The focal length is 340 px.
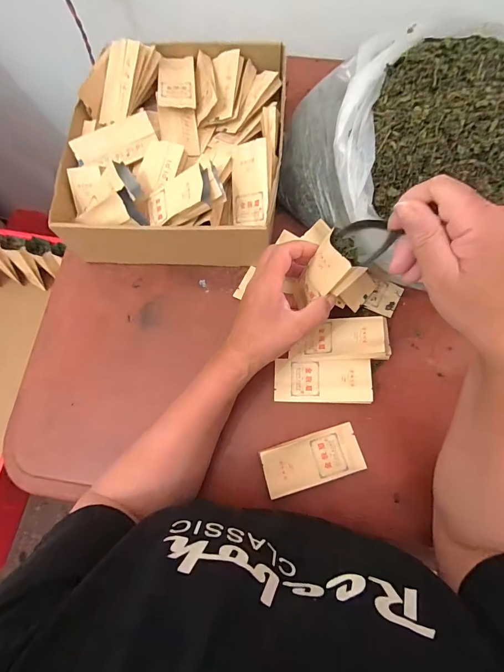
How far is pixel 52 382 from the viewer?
0.437 m

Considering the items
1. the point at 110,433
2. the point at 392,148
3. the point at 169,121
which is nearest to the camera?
the point at 392,148

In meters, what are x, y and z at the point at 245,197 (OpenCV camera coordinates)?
(-0.008, -0.170, 0.420)

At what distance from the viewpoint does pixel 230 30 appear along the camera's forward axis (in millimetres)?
678

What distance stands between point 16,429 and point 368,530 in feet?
1.420

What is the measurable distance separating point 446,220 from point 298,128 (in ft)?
0.962

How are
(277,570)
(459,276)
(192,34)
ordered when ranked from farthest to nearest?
1. (192,34)
2. (277,570)
3. (459,276)

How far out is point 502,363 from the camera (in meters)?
0.229

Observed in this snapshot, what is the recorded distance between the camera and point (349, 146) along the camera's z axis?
34.4cm

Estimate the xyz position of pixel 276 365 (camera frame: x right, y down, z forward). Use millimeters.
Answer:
(29, 36, 414)

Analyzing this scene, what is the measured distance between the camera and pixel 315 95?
1.438 ft

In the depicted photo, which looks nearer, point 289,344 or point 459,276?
point 459,276

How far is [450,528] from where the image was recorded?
1.005 feet

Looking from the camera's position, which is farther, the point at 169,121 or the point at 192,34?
the point at 192,34

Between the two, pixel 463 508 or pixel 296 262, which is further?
pixel 296 262

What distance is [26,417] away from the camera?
0.433 metres

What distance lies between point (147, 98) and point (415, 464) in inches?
23.25

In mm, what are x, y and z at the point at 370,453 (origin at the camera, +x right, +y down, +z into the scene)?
(133, 131, 382)

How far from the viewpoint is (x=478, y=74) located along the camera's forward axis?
334 millimetres

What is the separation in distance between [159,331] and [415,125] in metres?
0.367

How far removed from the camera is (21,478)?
42.6cm

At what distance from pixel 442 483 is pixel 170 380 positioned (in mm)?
315

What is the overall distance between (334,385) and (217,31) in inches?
28.91
